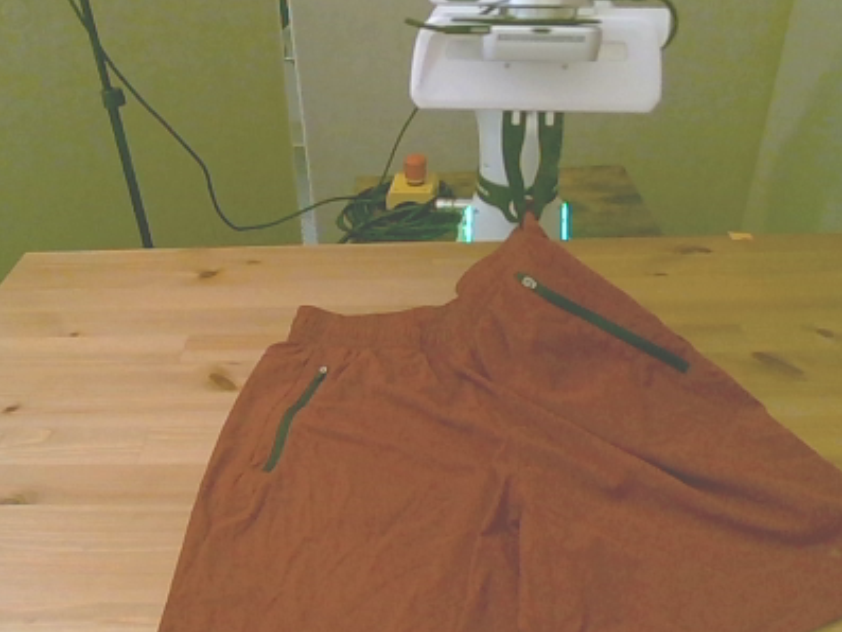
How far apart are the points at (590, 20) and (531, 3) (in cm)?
5.5
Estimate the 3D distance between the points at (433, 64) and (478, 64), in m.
0.036
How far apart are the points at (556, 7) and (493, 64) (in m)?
0.067
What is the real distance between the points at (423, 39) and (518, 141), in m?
0.114
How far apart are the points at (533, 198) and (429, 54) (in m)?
0.147
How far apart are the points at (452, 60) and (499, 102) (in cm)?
5.1
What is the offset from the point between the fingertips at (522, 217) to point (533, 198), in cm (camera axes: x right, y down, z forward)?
0.6, -1.4, -1.8
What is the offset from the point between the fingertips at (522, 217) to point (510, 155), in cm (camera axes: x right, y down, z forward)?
-1.5, -4.8, -2.8
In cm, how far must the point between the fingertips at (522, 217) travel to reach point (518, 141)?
6.9
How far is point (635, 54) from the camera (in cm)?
64.5
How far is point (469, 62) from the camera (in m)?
0.662
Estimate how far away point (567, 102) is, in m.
0.664
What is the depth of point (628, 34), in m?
0.641
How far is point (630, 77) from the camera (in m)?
0.652
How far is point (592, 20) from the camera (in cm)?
64.1
